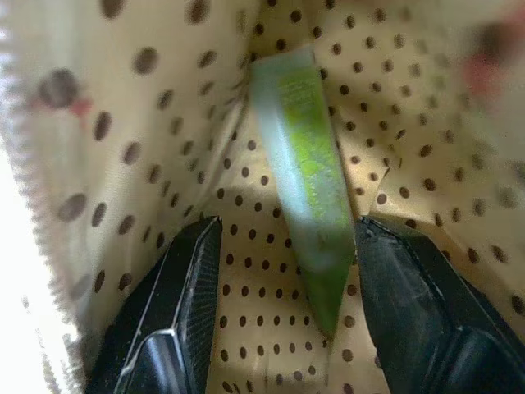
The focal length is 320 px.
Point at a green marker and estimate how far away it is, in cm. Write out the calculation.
Location: (299, 180)
Edge pixels: (276, 55), (342, 292)
Size in the image = sqrt((342 - 276)**2 + (292 - 55)**2) = 246 px
Physical size ~ 7.9 cm
Distance = focal length * physical size / size in the image = 320 * 7.9 / 246 = 10.3 cm
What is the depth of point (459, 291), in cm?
6.3
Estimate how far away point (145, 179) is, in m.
0.066
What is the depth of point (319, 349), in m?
0.109
